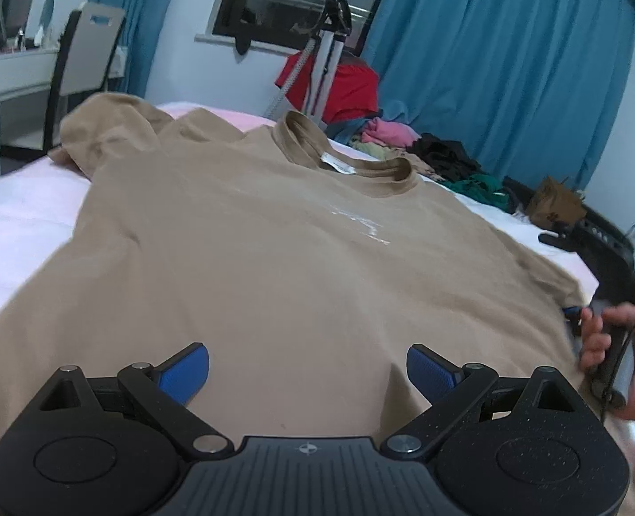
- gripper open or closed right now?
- Open
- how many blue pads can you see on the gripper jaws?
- Two
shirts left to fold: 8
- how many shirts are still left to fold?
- 8 shirts
- Depth to the brown bag at <558, 203>, please. Answer in a sentence.
- Seen from the camera, the brown bag at <558, 203> lies at a depth of 1.349 meters.
- Is point <460, 137> in front of the spot at <84, 70>, as seen from the camera?
- no
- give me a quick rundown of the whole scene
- A tan shirt is spread out on a bed with a pale sheet, in front of the gripper. Behind it are a pile of clothes, something red by the window and blue curtains. There's a chair at the left and part of someone's hand at the right edge.
